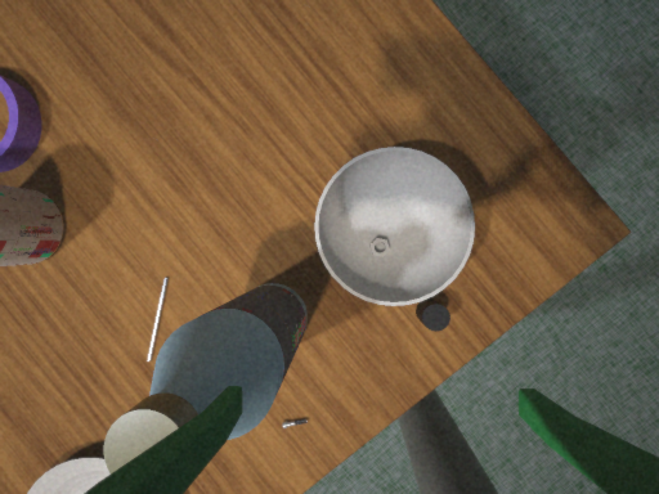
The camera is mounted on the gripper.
Gripper-to-bowl at x=399, y=215 alignment offset, please. Report lengths in cm. Use a full sentence. -> Move the gripper 4.3 cm to the right and 6.9 cm up.
What forward advance puts the fingertips level with the driver bit? Report lengths in cm. Tell me briefly. -> That'd be 21.3 cm.
Compute the x-y correction (end-effector frame, no approach) needed to point the gripper at the nut. Report lengths in cm. Tell me briefly. -> Go 2.4 cm to the right and 3.4 cm up.
Distance, please: fingertips to the bottle. Report lengths in cm. Tell me briefly. -> Something like 8.3 cm.
Tell me the up/down offset of the bolt relative to the end effector's line of sight in the wrist image. Report lengths in cm. Tell me briefly. -> Nudge it 13.0 cm down.
Looking at the wrist camera feed, what's the up/down separation between the spot at pixel x=144, y=194 and the gripper's pointing line? Report lengths in cm. Tell me briefly. -> Approximately 9.0 cm up.
